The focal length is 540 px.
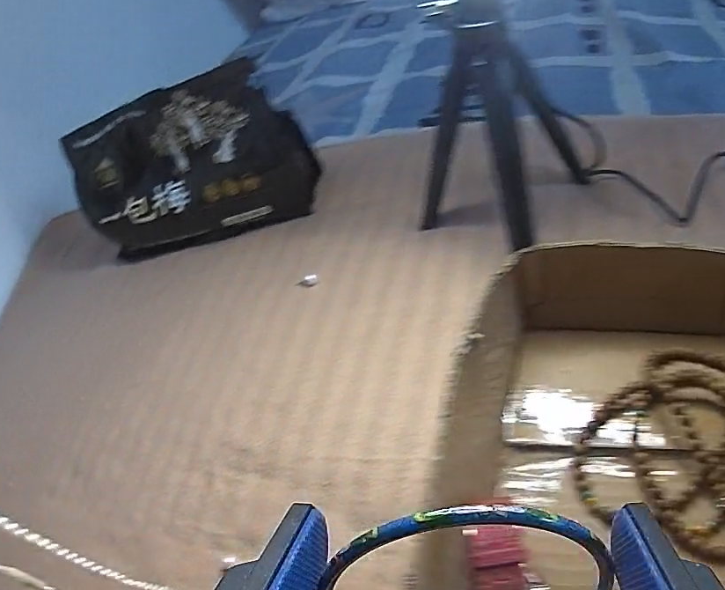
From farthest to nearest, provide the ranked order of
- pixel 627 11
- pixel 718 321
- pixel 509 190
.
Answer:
pixel 627 11, pixel 509 190, pixel 718 321

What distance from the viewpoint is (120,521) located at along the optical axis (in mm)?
327

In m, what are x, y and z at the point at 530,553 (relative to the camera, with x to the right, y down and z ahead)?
(0.075, 0.119, 0.220)

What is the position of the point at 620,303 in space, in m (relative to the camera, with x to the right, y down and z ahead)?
(0.139, 0.002, 0.269)

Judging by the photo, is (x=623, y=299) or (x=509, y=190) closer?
(x=623, y=299)

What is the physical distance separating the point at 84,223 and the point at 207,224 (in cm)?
27.7

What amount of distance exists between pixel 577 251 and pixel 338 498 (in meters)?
0.18

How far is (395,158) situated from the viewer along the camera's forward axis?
48.4 centimetres

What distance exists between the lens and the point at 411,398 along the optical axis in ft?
1.02

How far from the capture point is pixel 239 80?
0.40 m

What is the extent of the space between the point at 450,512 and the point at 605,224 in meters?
0.30

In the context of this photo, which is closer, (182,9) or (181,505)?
(181,505)

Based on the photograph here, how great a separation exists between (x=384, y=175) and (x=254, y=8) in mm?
822

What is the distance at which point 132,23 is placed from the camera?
31.50 inches

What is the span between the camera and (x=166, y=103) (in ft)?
1.38

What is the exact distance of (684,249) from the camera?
0.23 meters

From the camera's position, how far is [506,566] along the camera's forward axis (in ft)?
0.57

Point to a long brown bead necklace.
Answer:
[701, 457]
